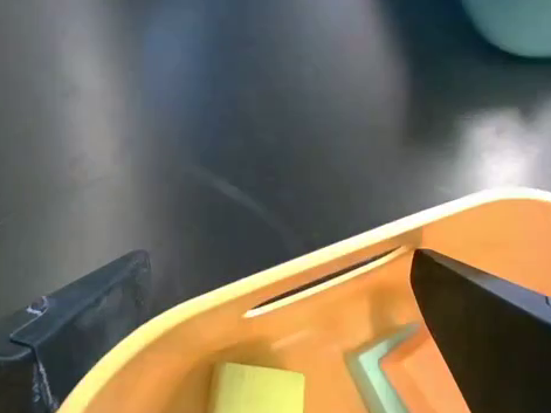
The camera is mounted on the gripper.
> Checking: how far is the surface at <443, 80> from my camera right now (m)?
approximately 0.231 meters
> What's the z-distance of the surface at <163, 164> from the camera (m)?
approximately 0.163 meters
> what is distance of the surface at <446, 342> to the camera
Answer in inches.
approximately 3.8 inches
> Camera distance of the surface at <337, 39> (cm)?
approximately 22.2 centimeters
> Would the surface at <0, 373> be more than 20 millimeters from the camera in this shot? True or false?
true
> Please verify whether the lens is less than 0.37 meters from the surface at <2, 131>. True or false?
true
